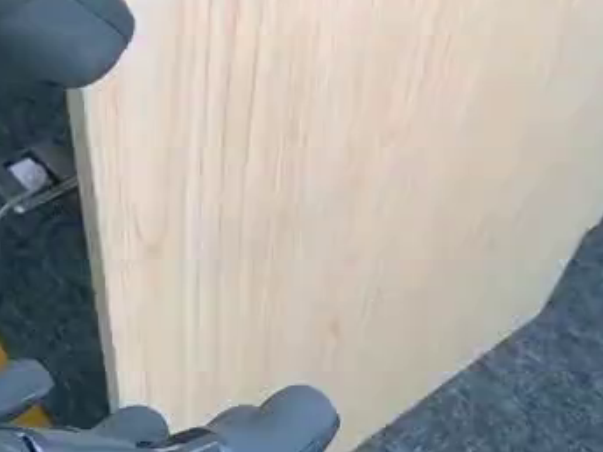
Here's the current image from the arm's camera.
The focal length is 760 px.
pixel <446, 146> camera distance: 0.528 m
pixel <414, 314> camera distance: 0.693 m
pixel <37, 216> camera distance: 1.037 m
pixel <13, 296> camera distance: 0.946 m
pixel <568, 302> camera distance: 1.021 m
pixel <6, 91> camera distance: 1.200 m
